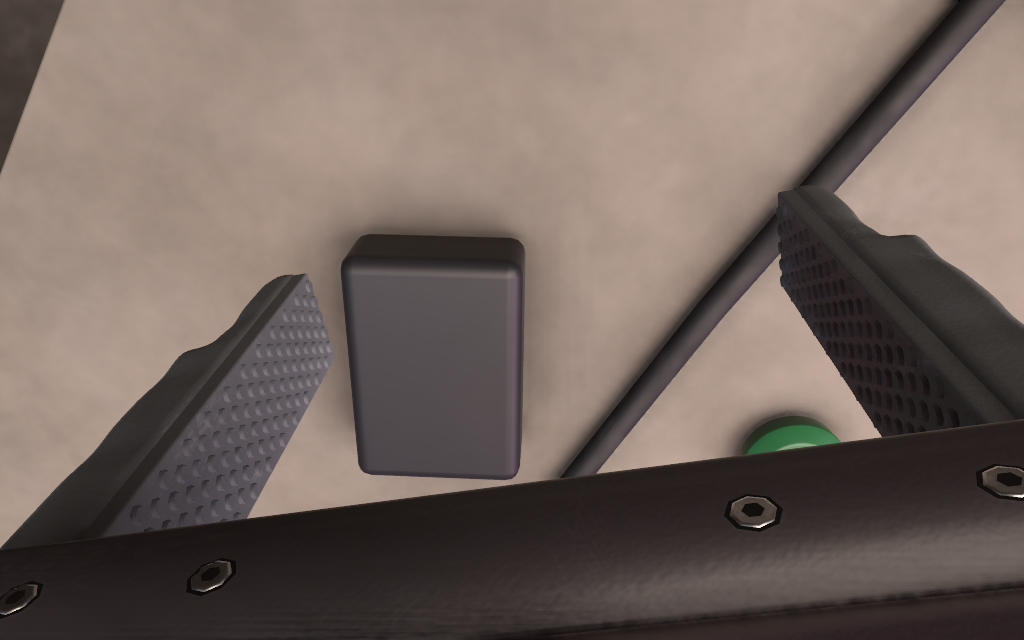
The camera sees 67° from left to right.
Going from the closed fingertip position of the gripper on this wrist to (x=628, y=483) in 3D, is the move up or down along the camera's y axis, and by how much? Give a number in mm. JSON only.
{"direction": "down", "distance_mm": 25}

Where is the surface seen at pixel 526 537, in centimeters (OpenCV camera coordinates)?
(0.1, 2.0, 7.0)

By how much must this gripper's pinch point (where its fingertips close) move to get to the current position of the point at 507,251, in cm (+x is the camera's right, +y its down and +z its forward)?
(-0.9, -2.4, 19.6)

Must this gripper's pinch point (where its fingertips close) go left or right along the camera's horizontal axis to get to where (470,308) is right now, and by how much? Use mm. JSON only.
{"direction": "left", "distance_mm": 27}

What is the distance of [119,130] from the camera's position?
393mm

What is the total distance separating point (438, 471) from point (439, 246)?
0.12m

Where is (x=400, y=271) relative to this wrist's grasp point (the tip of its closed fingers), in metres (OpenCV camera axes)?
(-0.061, -0.014, 0.185)

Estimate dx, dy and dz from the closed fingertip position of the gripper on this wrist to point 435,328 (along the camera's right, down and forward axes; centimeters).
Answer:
(-4.5, 1.4, 19.7)

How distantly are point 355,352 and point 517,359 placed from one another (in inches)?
3.23

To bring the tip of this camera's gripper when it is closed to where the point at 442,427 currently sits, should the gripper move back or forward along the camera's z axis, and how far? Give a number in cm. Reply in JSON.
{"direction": "forward", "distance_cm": 22.2}

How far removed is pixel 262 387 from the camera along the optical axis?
15.4 centimetres

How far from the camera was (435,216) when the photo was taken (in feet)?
1.33

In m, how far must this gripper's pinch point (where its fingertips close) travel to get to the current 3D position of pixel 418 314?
0.20

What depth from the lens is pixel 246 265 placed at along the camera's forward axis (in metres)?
0.42

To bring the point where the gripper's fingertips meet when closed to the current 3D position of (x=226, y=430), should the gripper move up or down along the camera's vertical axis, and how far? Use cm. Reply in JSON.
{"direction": "down", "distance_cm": 3.0}

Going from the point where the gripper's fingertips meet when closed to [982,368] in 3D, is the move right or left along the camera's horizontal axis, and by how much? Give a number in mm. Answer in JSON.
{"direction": "right", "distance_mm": 52}

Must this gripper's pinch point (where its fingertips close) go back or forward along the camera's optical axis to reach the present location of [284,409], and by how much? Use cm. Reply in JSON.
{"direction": "back", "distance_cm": 2.2}

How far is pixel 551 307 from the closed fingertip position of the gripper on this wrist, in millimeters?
238

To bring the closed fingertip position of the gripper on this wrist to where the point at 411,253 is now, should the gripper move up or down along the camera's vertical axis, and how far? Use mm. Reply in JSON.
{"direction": "up", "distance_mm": 23}

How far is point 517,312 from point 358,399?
0.320 feet
